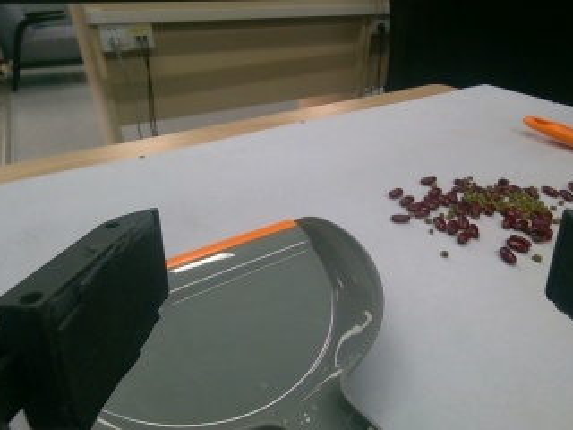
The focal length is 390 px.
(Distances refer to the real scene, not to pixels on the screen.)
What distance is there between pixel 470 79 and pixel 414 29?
1.179 ft

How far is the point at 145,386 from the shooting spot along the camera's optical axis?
0.180 metres

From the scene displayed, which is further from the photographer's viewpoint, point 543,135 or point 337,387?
point 543,135

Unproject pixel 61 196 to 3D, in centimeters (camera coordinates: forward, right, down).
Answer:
(33.8, -18.7, -1.6)

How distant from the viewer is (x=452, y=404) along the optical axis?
0.170 m

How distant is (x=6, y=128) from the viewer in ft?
8.047

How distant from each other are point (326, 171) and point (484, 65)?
3.185 feet

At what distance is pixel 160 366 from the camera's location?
0.190 m

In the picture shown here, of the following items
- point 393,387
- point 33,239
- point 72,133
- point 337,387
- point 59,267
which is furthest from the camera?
point 72,133

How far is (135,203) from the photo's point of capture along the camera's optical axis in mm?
328

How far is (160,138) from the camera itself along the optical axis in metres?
0.506

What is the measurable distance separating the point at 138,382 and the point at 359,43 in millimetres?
1910

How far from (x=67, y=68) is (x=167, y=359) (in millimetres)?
4113

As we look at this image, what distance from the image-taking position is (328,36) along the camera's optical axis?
173.3cm

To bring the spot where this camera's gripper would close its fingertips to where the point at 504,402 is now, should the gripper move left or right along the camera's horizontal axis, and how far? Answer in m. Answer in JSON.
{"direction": "right", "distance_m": 0.081}

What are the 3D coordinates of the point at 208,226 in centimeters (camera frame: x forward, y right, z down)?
(29.7, -5.8, 0.9)

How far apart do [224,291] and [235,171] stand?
0.172m

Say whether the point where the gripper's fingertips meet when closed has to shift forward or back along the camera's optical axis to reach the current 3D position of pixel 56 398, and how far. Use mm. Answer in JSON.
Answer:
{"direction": "back", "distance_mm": 51}

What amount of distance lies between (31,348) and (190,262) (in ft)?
0.650

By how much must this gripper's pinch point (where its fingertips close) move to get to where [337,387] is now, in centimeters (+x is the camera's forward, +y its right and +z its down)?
(3.2, 0.1, 6.2)

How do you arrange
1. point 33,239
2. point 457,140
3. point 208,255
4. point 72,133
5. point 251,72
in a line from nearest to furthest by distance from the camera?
point 208,255 < point 33,239 < point 457,140 < point 251,72 < point 72,133

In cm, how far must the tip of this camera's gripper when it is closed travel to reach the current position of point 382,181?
26.0

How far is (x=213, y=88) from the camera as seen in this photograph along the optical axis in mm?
1620

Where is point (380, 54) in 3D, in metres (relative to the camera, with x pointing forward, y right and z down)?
(1.831, 0.453, -0.769)

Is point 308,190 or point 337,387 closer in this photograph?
point 337,387

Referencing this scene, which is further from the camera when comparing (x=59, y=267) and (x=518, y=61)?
(x=518, y=61)

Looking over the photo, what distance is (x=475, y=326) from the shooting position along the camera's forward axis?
0.682ft
